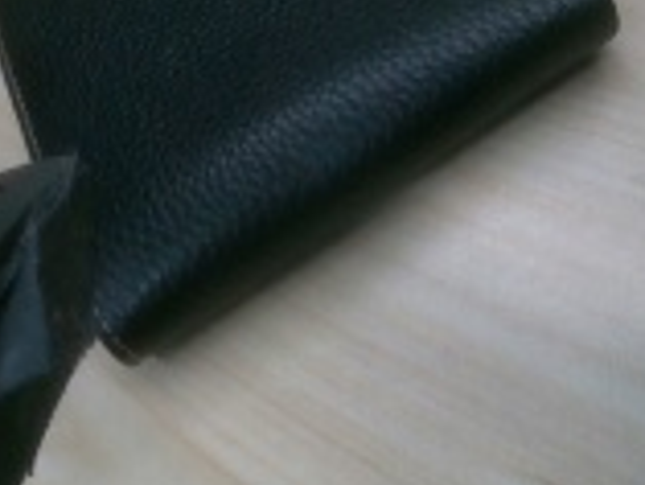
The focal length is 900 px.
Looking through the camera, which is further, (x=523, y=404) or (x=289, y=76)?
(x=289, y=76)

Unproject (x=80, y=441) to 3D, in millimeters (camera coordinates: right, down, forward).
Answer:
(-42, 34, 158)

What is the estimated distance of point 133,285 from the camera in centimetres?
14.6

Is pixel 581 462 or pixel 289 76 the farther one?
pixel 289 76

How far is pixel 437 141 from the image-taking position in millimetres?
146

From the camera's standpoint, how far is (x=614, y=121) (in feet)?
0.482

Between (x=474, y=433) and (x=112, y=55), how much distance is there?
99 mm

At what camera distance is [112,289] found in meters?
0.147

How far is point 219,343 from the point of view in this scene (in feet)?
0.514

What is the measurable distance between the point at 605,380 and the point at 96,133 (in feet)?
0.322

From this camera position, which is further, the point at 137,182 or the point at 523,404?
the point at 137,182

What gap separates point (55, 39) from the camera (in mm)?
182

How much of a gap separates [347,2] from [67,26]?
0.063 meters

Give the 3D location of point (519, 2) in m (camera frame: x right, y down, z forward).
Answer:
(0.032, -0.039, 0.143)

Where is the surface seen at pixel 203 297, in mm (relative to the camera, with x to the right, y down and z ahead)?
(-19, 9, 147)

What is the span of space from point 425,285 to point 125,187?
0.055 m

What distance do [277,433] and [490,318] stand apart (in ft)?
0.126

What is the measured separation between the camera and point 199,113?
15.8 centimetres

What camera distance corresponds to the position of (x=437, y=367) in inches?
5.53

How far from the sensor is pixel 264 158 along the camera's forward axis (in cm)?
14.8

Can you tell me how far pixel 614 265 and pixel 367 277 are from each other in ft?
0.130
